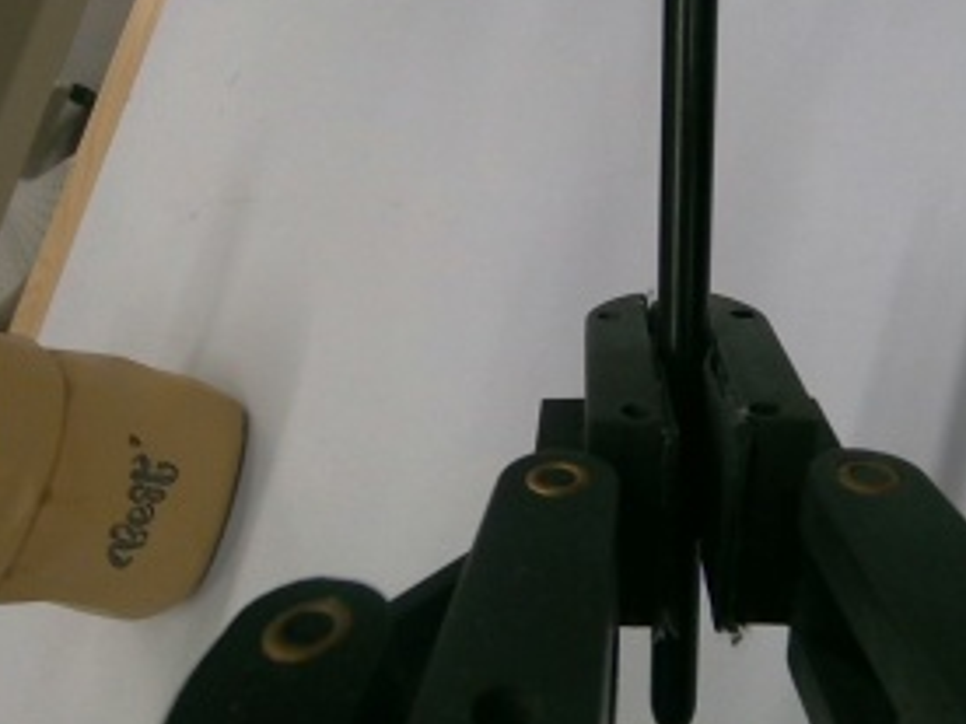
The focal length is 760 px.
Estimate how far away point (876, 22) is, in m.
0.171
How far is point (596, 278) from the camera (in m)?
0.197
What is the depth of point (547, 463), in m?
0.073
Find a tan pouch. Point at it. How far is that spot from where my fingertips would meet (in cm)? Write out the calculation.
Where the fingertips would meet: pixel (657, 362), depth ≈ 11.4 cm
Tan pouch: pixel (89, 487), depth ≈ 21.4 cm
Ahead = object depth − fingertip depth = 21.4 − 11.4 = 10.0 cm
Right of the fingertips ≈ -15.2 cm
Down from the fingertips ≈ 4.2 cm
Total distance = √(ahead² + right² + down²) = √(10.0² + (-15.2)² + 4.2²) = 18.7 cm
